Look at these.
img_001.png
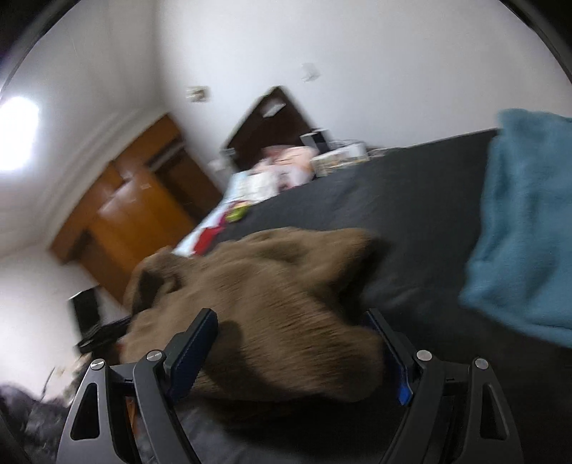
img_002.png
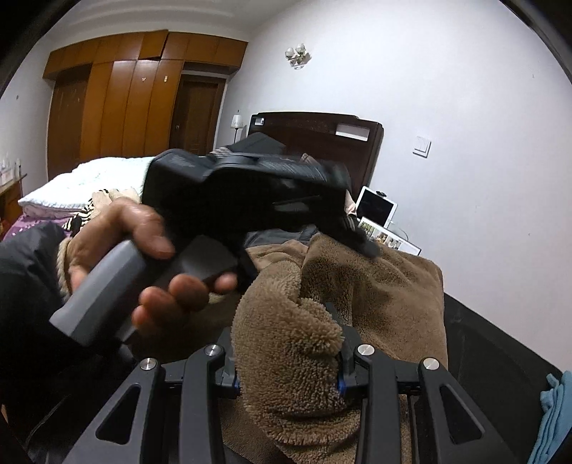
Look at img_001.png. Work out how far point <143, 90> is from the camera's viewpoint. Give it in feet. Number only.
6.8
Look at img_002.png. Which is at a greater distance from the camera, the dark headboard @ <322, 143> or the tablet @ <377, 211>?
dark headboard
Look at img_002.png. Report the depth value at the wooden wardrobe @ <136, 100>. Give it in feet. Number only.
6.5
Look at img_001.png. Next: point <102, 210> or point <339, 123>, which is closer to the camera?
point <339, 123>
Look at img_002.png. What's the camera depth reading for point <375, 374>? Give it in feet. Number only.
0.2
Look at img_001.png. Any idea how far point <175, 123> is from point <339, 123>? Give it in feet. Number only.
11.1
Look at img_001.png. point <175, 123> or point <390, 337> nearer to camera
point <390, 337>
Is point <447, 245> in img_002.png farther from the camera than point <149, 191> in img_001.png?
No
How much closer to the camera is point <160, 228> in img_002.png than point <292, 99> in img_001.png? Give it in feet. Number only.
3.2
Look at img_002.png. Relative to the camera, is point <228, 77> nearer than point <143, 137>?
No
